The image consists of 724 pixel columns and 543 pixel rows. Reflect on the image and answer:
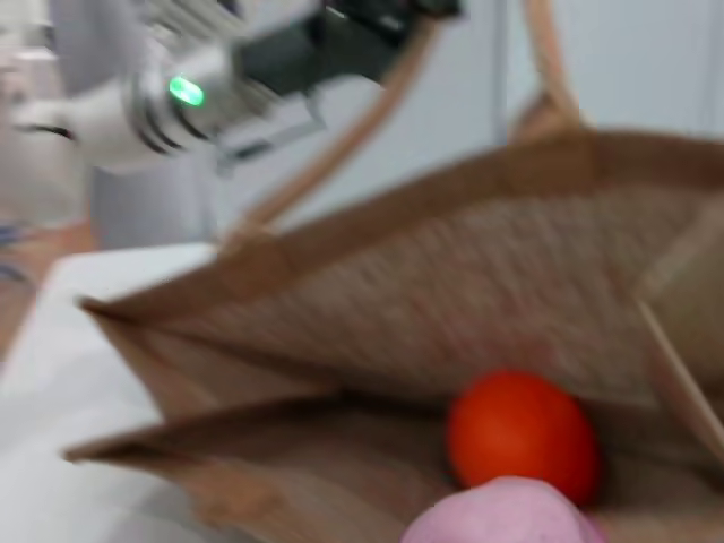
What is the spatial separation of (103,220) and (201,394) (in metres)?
0.64

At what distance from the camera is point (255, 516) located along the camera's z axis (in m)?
0.34

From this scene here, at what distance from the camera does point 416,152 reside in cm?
86.7

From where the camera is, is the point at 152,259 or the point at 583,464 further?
the point at 152,259

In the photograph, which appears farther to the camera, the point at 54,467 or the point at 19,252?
the point at 19,252

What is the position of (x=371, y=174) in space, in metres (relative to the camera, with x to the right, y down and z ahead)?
(0.003, -0.128, 0.889)

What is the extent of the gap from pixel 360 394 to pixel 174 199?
18.50 inches

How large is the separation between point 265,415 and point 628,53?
0.54m

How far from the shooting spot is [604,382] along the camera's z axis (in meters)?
0.37

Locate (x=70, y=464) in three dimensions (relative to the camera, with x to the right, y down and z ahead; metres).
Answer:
(-0.196, 0.125, 0.454)

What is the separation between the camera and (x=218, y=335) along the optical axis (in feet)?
1.38

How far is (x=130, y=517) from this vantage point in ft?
1.34

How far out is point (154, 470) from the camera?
0.36 metres

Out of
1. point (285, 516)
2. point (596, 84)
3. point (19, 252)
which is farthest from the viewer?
point (19, 252)

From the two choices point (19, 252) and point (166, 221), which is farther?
point (19, 252)

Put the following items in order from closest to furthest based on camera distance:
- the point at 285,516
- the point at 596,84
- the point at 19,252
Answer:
the point at 285,516, the point at 596,84, the point at 19,252

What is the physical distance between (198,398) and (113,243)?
627mm

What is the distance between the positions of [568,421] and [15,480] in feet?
1.13

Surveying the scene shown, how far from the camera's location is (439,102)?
83.9 centimetres

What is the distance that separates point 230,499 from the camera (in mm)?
344

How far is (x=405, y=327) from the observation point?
37.4 centimetres

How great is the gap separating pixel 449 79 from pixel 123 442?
606 millimetres

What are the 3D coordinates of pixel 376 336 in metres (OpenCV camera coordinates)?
(0.004, 0.036, 0.388)
